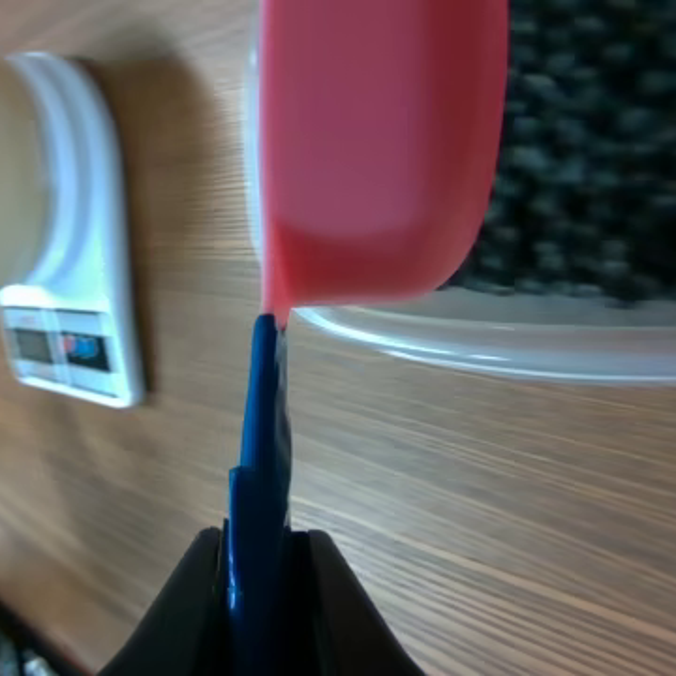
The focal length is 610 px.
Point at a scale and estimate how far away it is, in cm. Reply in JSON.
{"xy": [68, 322], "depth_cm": 39.5}
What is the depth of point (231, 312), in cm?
31.9
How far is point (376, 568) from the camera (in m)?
0.279
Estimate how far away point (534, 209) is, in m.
0.175
